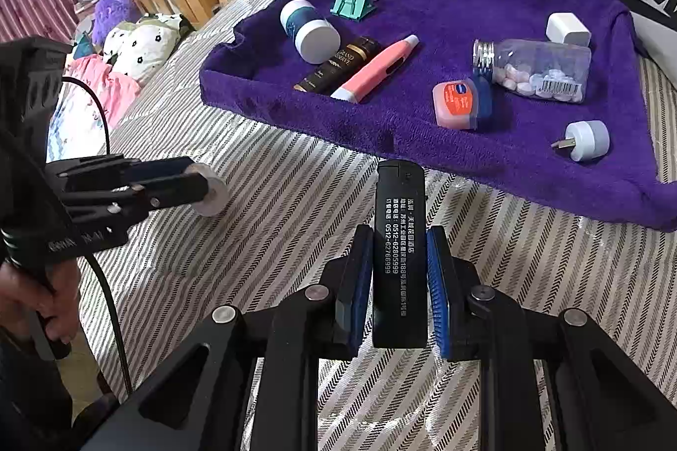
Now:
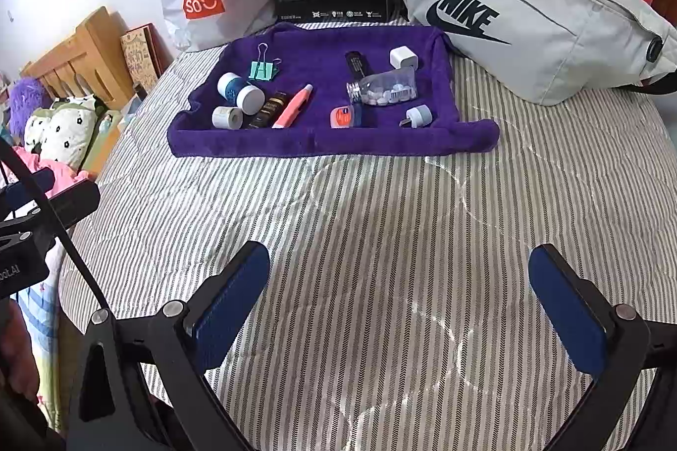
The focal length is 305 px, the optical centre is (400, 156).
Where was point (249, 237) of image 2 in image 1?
[248, 272]
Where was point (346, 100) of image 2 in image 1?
[467, 71]
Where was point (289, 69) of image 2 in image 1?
[391, 9]
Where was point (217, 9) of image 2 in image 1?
out of view
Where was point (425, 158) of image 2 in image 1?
[579, 220]
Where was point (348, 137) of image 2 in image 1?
[460, 147]
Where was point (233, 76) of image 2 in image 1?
[302, 5]
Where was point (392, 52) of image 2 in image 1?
[553, 17]
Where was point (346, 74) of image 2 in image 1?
[475, 33]
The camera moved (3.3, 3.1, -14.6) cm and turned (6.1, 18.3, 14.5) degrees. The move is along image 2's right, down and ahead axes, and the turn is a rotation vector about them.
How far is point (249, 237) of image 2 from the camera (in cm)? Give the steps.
Match in image 1: (248, 272)
Lens distortion: too large to triangulate
Estimated depth: about 26.4 cm
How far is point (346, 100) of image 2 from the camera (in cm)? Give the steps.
Match in image 1: (467, 71)
Lens distortion: small
Without the rotation = (467, 71) rotated by (-6.1, -18.3, -14.5) degrees = (350, 104)
Shift in x = 350 - 346 = 4 px, too small to triangulate
Estimated depth: about 36.8 cm
